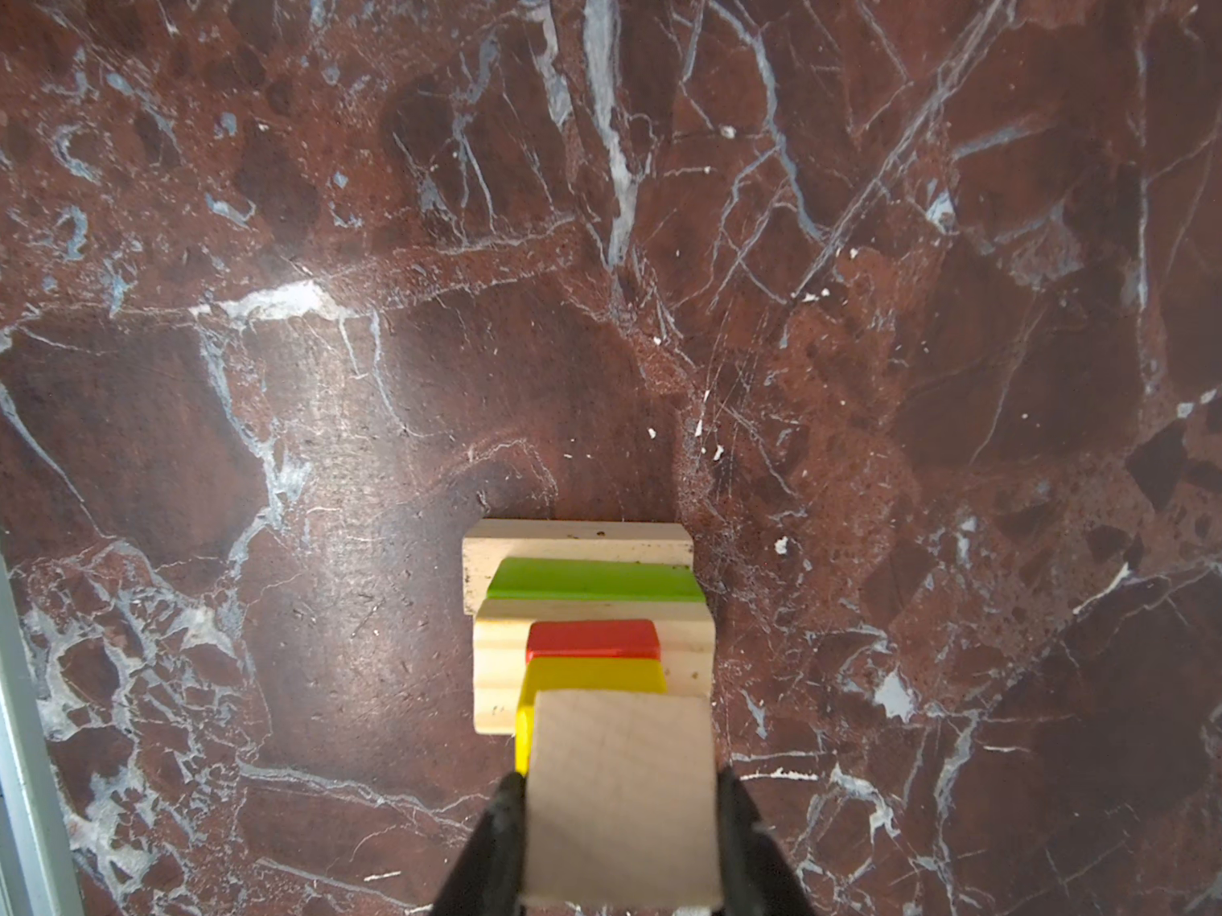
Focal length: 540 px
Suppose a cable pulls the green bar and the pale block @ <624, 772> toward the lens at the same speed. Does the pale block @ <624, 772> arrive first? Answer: Yes
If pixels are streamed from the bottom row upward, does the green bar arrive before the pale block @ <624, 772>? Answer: No
